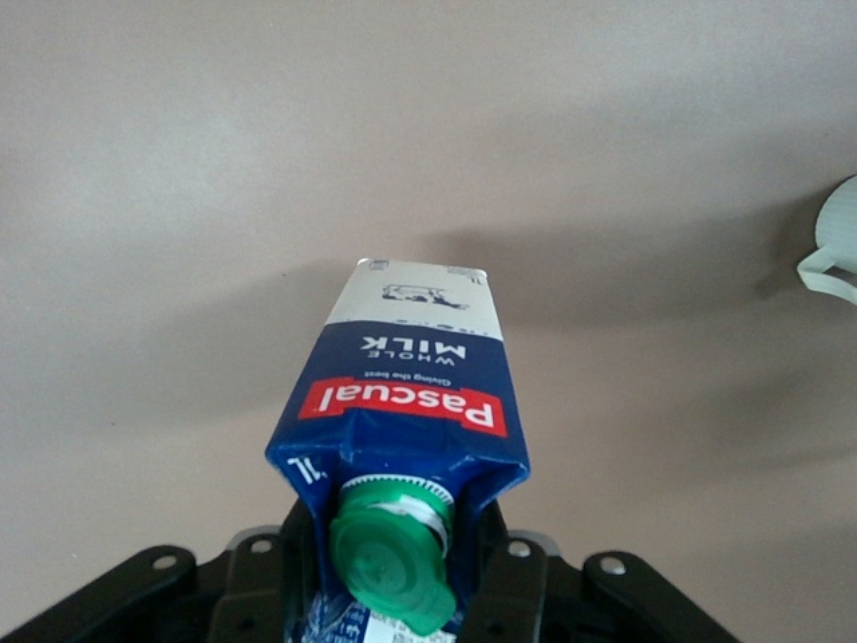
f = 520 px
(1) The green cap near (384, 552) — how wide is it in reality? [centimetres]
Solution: 2.8
